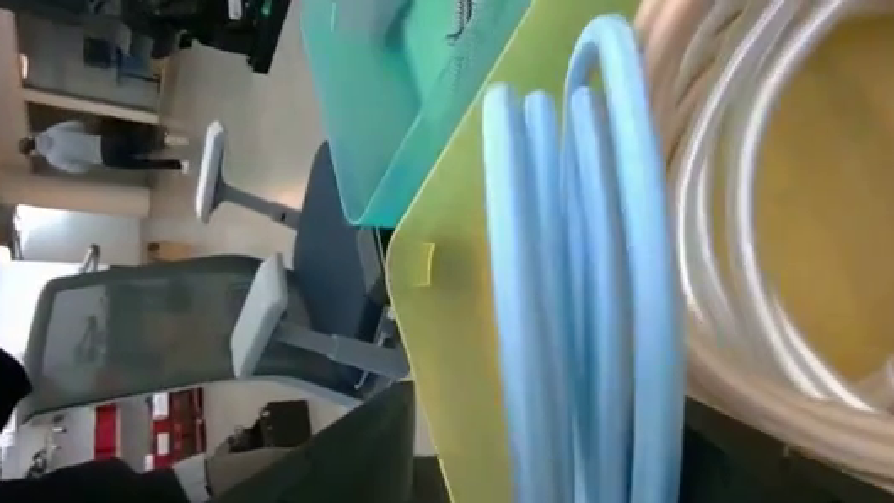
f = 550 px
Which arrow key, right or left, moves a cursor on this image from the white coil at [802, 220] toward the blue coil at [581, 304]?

left

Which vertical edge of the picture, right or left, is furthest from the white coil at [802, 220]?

left

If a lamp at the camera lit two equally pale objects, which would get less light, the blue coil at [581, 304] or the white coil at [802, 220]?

the white coil

